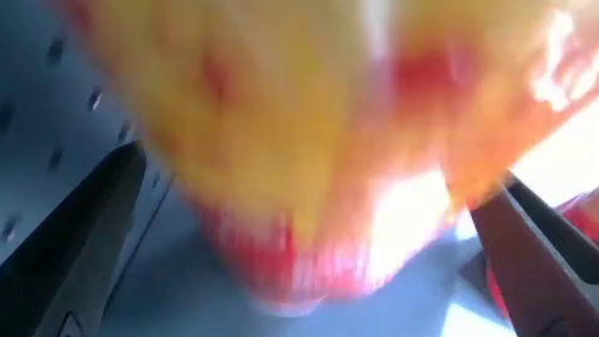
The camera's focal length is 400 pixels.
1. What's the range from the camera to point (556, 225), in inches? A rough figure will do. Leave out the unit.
4
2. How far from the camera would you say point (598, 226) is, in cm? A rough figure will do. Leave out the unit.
15
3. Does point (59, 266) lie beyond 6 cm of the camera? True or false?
True
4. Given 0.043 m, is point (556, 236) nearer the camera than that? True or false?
False
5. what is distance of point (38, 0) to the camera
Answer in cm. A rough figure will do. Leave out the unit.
9
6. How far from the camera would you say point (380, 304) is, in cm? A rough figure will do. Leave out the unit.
20
